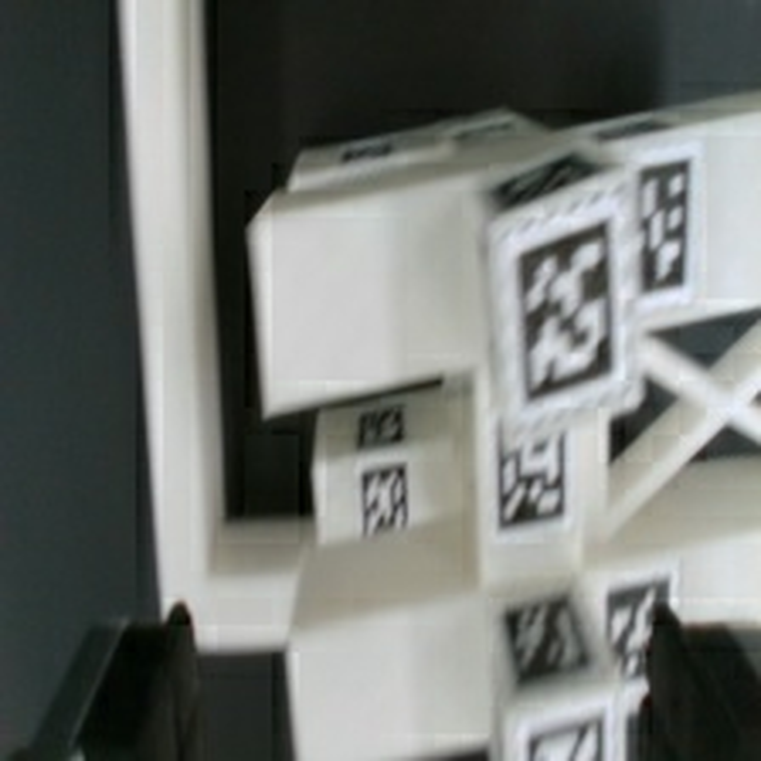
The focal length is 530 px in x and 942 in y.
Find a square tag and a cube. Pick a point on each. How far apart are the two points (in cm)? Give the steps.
Square tag: at (545, 636), depth ≈ 14.8 cm
Cube: at (402, 460), depth ≈ 23.2 cm
Offset in the image plane ≈ 4.2 cm
Depth offset = 23.2 - 14.8 = 8.4 cm
Distance = sqrt(offset in the image plane^2 + depth offset^2) = sqrt(4.2^2 + 8.4^2) = 9.4 cm
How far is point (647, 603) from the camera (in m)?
0.167
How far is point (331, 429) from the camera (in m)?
0.246
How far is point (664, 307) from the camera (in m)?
0.151
